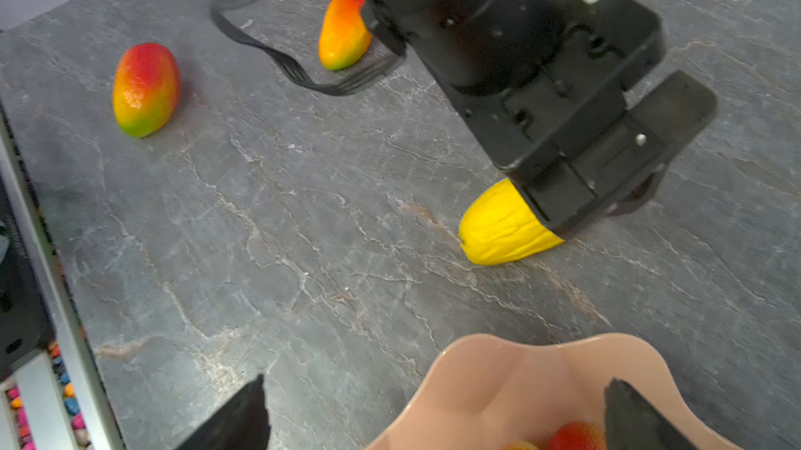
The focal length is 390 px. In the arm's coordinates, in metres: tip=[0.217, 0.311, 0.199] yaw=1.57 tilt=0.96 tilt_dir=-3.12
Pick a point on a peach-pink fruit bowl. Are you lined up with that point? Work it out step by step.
Peach-pink fruit bowl: at (480, 389)
Going straight down, the gripper lands at: (436, 403)
Gap right in the picture ≈ 0.026 m
Gap up in the picture ≈ 0.007 m
Picture right, in the arm's axes = (cos(yaw), sin(yaw)) = (cos(1.57), sin(1.57)) = (0.001, 1.000)
Picture up, in the arm's axes = (-sin(yaw), cos(yaw)) = (-1.000, 0.001)
Move = gap right × picture right + gap up × picture up = 0.026 × (0.001, 1.000) + 0.007 × (-1.000, 0.001) = (-0.007, 0.026) m
Goal = tip + move = (0.217, 0.311) + (-0.007, 0.026) = (0.210, 0.337) m
Distance to move = √((-0.007)² + 0.026²) = 0.027 m
Lined up (within 0.02 m)? 0.027 ≥ 0.02, so no
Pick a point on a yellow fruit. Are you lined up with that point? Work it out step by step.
Yellow fruit: at (505, 227)
Going straight down, the gripper lands at: (436, 403)
Gap right in the picture ≈ 0.048 m
Gap up in the picture ≈ 0.099 m
Picture right, in the arm's axes = (cos(yaw), sin(yaw)) = (cos(1.57), sin(1.57)) = (0.001, 1.000)
Picture up, in the arm's axes = (-sin(yaw), cos(yaw)) = (-1.000, 0.001)
Move = gap right × picture right + gap up × picture up = 0.048 × (0.001, 1.000) + 0.099 × (-1.000, 0.001) = (-0.099, 0.048) m
Goal = tip + move = (0.217, 0.311) + (-0.099, 0.048) = (0.118, 0.359) m
Distance to move = √((-0.099)² + 0.048²) = 0.110 m
Lined up (within 0.02 m)? 0.110 ≥ 0.02, so no
